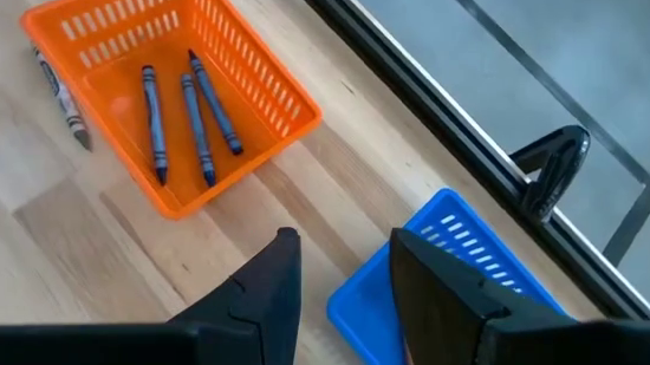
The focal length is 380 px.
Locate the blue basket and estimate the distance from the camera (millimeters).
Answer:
[496, 249], 248 millimeters

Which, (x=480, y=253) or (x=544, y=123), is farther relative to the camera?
(x=544, y=123)

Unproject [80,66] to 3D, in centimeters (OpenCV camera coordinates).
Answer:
(-16.8, -8.0, 25.6)

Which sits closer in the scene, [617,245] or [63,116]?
[63,116]

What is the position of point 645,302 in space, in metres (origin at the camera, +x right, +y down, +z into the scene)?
(0.255, 0.096, 0.309)

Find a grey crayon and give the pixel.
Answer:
(59, 90)

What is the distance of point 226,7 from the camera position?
0.251 m

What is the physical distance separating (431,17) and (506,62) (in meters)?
0.375

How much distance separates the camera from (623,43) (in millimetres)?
1904

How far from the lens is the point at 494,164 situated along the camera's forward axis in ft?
1.049

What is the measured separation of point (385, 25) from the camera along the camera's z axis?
5.035ft

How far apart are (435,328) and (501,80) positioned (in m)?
1.748

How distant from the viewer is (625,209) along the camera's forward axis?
1.551m

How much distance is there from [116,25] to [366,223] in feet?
0.734

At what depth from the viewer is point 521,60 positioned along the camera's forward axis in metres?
1.678

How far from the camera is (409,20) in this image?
1578 millimetres

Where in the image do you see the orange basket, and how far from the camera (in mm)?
(166, 72), 281 mm

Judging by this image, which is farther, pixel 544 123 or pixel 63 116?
pixel 544 123

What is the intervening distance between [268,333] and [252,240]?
0.207 meters

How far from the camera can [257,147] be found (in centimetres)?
28.1
